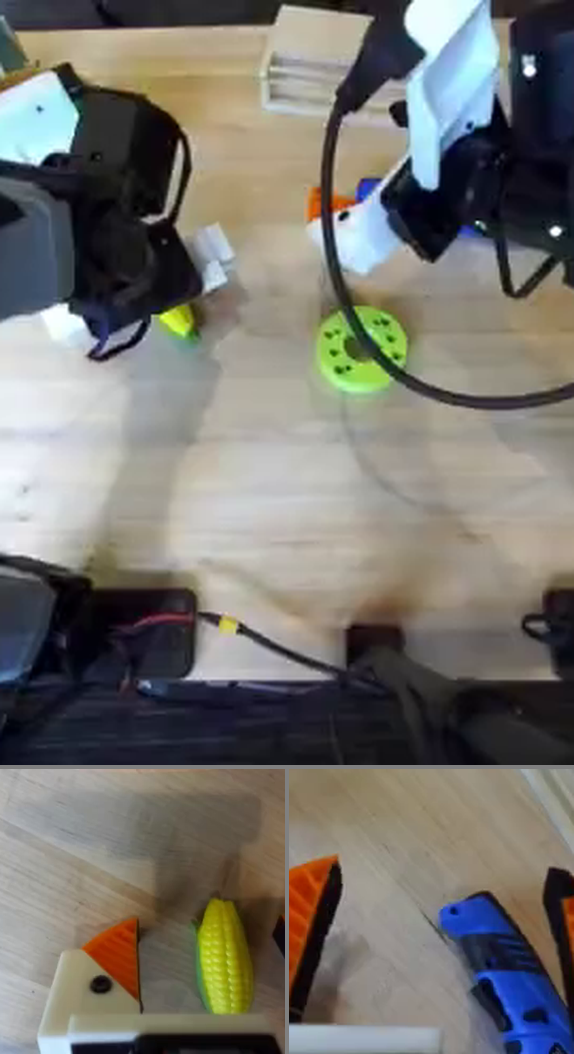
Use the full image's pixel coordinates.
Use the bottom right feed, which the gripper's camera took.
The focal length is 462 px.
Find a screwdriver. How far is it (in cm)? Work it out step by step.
Position in the image: (515, 991)
Edges: (486, 1012), (547, 975)
Apparent span = √((547 − 486)² + (1012 − 975)²) = 71 px
Actual span ≈ 4.7 cm
Depth = focal length × actual span / apparent span = 462 × 4.7 / 71 = 30.6 cm
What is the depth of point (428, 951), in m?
0.33
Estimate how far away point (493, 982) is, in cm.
29.8
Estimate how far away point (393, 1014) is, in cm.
30.5
